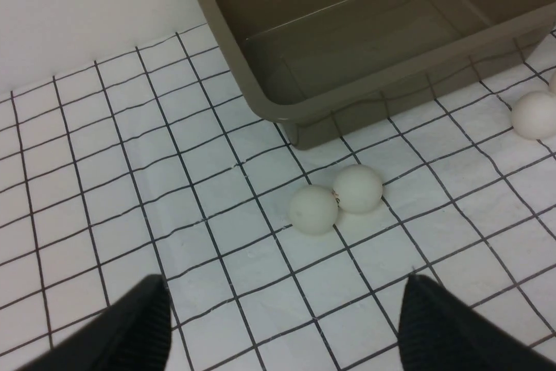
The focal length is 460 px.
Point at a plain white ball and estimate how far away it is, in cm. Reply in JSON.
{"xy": [358, 182], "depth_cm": 36.2}
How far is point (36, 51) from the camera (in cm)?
49.0
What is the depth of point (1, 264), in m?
0.40
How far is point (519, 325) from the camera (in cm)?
32.7
